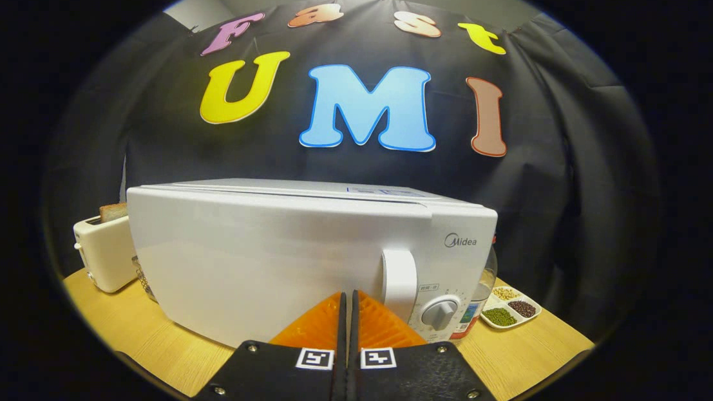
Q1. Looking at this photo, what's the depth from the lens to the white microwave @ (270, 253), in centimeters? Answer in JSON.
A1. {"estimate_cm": 13.5}

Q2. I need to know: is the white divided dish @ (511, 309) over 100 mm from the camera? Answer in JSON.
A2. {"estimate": true}

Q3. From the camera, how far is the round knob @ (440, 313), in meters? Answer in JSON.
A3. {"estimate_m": 0.146}

